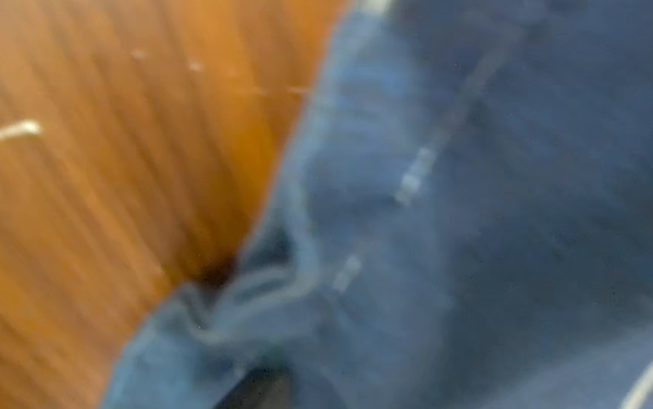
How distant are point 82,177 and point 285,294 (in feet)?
0.119

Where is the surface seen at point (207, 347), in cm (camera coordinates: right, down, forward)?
(-2.0, 2.3, 10.8)

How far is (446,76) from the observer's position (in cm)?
7.2

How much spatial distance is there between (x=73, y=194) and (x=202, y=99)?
0.024m

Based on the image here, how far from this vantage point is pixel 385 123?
0.078 metres

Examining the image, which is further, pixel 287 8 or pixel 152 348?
pixel 152 348

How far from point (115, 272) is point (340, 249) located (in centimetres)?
3.7

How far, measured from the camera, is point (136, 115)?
0.078 meters

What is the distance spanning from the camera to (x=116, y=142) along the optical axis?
81 millimetres

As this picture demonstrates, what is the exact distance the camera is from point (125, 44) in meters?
0.070

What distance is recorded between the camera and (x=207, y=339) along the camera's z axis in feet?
0.350

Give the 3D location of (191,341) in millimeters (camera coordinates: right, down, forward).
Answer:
(-23, 22, 108)

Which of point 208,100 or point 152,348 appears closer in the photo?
point 208,100

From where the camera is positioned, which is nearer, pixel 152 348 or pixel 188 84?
pixel 188 84

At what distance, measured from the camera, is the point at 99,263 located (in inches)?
3.79

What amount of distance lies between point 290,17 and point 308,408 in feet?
0.274

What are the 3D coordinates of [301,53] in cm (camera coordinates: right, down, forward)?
(-0.3, -2.0, 7.3)

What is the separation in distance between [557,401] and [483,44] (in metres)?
0.106

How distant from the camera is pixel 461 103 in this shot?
75 millimetres

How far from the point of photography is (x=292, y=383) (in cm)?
11.6
